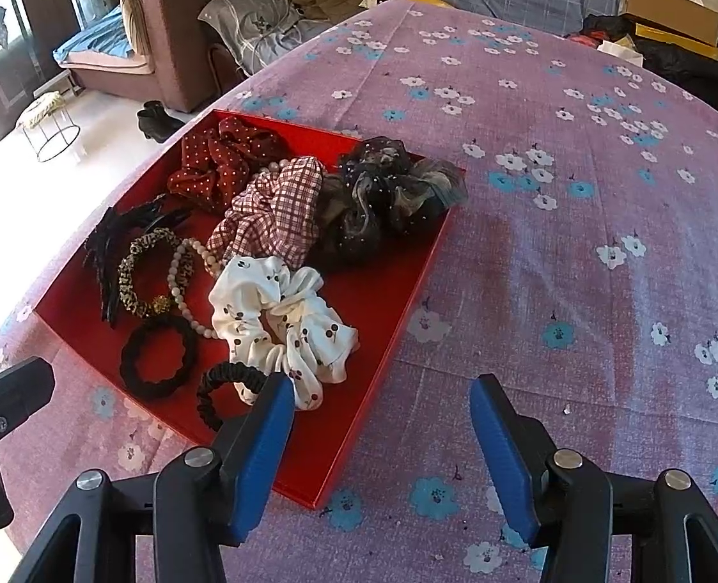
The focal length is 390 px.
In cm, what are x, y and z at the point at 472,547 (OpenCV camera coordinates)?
(5.7, 13.4, 16.7)

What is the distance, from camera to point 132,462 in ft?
0.624

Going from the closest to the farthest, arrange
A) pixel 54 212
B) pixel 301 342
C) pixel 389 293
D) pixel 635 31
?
1. pixel 301 342
2. pixel 389 293
3. pixel 635 31
4. pixel 54 212

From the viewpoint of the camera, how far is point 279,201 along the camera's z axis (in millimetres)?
222

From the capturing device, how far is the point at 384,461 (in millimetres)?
196

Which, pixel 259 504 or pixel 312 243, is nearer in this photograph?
pixel 259 504

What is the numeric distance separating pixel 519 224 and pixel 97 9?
3752mm

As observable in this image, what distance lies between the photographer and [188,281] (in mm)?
250

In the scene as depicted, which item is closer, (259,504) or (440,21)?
(259,504)

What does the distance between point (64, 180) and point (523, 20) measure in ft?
7.336

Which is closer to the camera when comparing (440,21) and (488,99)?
(488,99)

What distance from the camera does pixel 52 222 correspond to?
1387 millimetres

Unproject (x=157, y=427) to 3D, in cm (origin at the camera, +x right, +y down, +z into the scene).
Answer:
(-12.1, 8.2, 20.4)

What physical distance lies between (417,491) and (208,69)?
76.35 inches

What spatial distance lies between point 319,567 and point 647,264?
0.317 meters

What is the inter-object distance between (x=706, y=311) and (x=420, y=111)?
1.083ft

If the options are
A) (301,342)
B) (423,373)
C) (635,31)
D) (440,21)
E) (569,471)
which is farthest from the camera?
(635,31)

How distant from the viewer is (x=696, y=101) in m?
0.407

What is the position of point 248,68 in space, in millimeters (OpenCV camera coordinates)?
(-458, -888, 1353)

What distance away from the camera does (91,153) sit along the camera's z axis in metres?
1.630

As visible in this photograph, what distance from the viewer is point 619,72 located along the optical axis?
441 millimetres

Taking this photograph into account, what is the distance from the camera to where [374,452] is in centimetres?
19.8

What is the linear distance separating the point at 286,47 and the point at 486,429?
1.481 m
